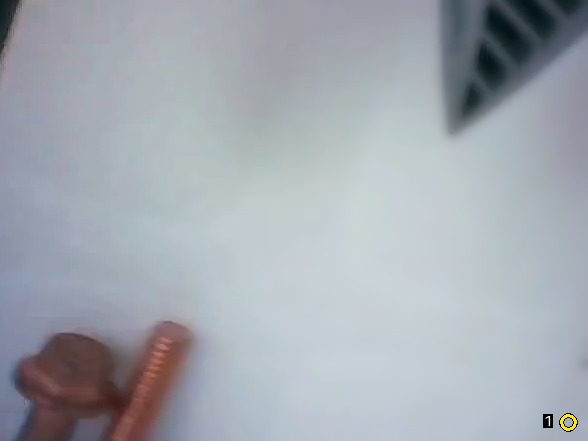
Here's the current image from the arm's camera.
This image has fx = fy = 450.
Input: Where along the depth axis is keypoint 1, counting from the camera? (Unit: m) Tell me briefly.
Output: That's 0.157 m.
